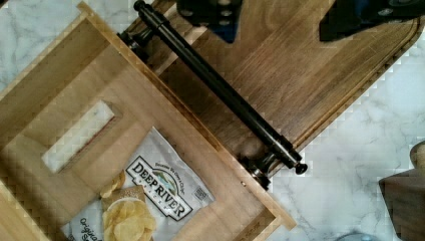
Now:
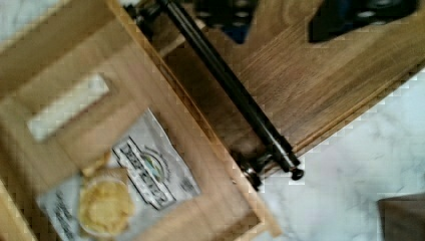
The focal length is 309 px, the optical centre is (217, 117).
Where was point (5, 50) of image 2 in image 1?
[12, 93]
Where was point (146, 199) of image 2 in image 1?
[165, 212]
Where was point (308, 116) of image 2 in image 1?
[303, 113]
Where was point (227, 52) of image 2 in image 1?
[218, 63]
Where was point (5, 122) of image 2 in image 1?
[19, 159]
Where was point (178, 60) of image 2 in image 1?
[174, 76]
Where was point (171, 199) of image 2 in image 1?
[188, 208]
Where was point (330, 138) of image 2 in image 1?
[325, 130]
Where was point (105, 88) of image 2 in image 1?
[110, 113]
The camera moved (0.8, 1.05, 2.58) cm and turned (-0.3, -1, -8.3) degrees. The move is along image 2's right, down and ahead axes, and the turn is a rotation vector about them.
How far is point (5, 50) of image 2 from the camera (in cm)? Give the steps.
Match in image 1: (12, 93)
Lens distortion: small
With the camera's turn undone = (12, 93) rotated by (0.3, 1, 8.3) degrees = (25, 63)
Shift in x = 25 - 5 = 20 px
Pixels from centre = 25 - 217 = -192 px
Depth = (focal length × move right - pixels from centre × move ahead) / shift = (309 × 0.8 - (-192) × 2.58) / 20 = (247.2 - (-495.36)) / 20 = 742.56 / 20 = 37.1 cm
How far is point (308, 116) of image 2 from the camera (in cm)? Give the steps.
Match in image 1: (303, 113)
Lens distortion: small
With the camera's turn undone = (303, 113) rotated by (0.3, 1, 8.3) degrees = (309, 124)
Shift in y = 124 - 116 = 8 px, too small to triangulate
Depth by eye ≈ 40.7 cm
